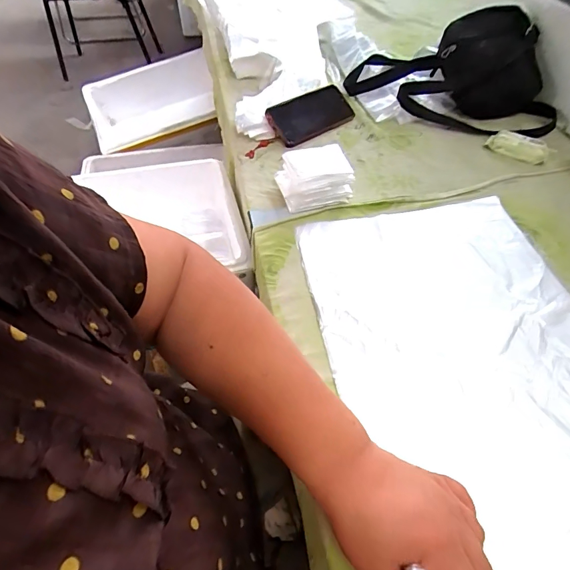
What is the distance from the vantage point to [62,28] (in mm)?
2228

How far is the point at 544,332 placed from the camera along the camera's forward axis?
17.04 inches

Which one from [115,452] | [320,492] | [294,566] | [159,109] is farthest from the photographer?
[159,109]

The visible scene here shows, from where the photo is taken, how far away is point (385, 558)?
0.833ft

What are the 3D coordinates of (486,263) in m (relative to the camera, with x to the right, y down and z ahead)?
(0.252, -0.026, 0.483)

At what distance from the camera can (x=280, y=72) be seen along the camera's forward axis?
0.736 m

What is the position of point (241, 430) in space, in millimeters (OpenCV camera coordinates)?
(-54, 179, 475)

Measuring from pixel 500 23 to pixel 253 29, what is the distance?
0.521 m

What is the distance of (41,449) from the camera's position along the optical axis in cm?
16.5

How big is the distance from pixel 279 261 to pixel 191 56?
1.166 meters

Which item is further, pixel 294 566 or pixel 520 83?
pixel 294 566

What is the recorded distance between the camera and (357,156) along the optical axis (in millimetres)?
660

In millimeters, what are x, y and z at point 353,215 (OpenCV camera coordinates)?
(98, -99, 554)

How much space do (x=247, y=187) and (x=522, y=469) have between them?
48.8 centimetres

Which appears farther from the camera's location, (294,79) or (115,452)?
(294,79)

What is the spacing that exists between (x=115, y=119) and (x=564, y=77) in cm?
166.6

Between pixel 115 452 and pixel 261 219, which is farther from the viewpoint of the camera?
pixel 261 219

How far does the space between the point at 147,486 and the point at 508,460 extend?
1.021 ft

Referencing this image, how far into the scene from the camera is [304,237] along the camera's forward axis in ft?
1.741

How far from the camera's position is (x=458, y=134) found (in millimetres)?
688

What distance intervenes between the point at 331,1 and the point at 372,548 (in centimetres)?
110.9

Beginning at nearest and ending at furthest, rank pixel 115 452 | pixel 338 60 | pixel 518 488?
pixel 115 452 < pixel 518 488 < pixel 338 60

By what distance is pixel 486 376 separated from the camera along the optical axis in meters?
0.402
